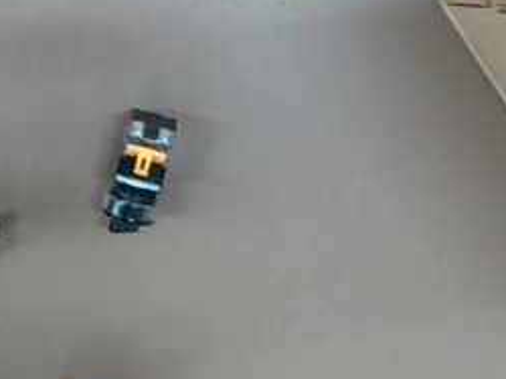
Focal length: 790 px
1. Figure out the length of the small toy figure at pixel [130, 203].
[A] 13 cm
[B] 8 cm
B
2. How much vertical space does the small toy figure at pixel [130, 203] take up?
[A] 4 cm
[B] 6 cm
A
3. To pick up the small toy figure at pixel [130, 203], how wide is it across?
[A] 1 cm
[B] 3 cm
B
